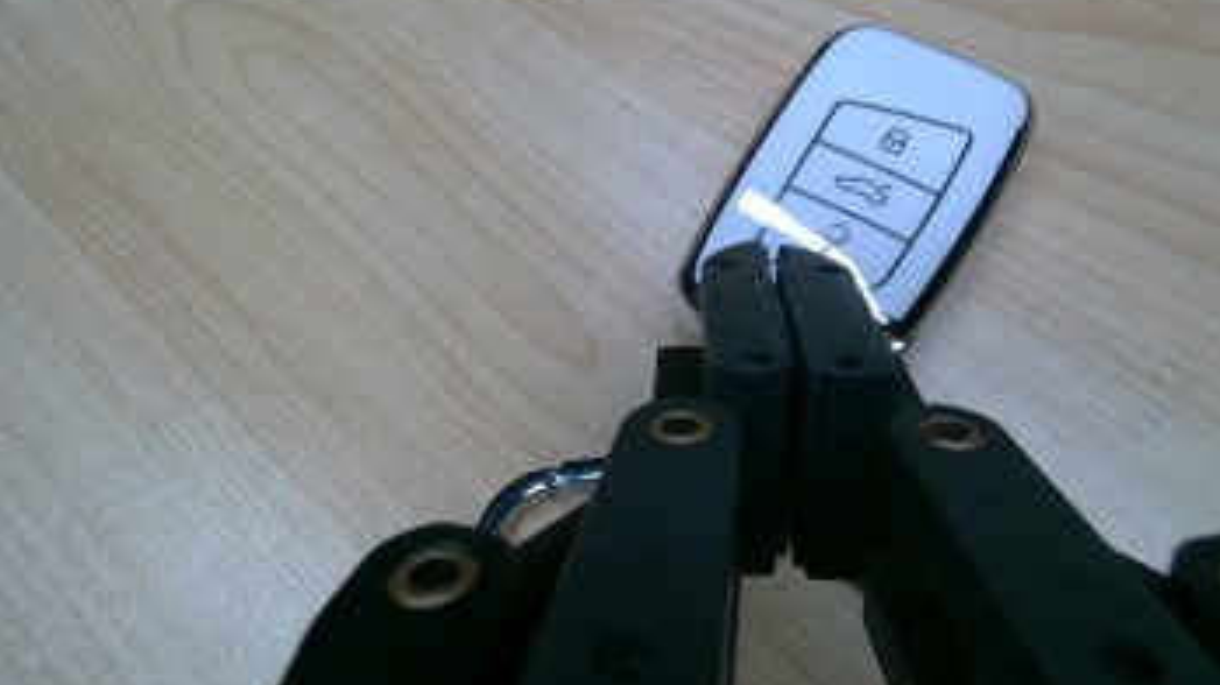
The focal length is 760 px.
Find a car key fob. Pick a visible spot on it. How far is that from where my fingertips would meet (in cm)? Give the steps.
Where the fingertips would meet: pixel (768, 327), depth: about 11.2 cm
Car key fob: pixel (865, 183), depth: about 12.8 cm
Ahead = object depth - fingertip depth = 12.8 - 11.2 = 1.6 cm
Right of the fingertips: about 1.8 cm
Down from the fingertips: about -2.3 cm
Total distance = sqrt(ahead^2 + right^2 + down^2) = sqrt(1.6^2 + 1.8^2 + (-2.3)^2) = 3.3 cm
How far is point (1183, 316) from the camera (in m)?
0.126
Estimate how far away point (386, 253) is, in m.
0.133
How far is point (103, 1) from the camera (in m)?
0.163
